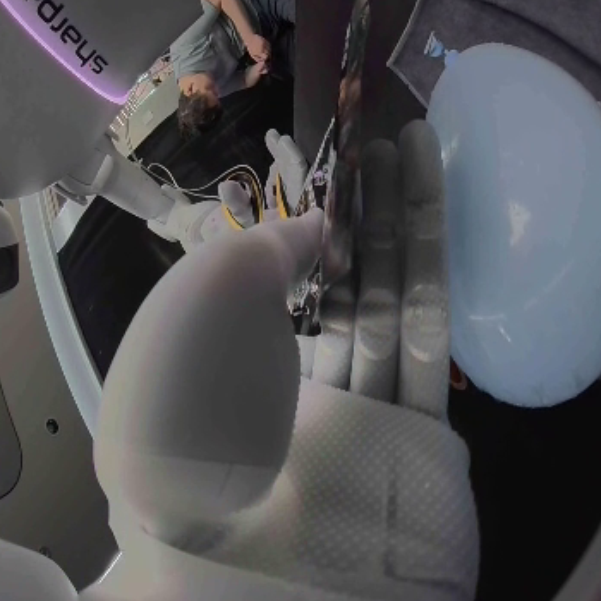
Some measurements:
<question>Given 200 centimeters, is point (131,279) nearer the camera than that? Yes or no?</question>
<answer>yes</answer>
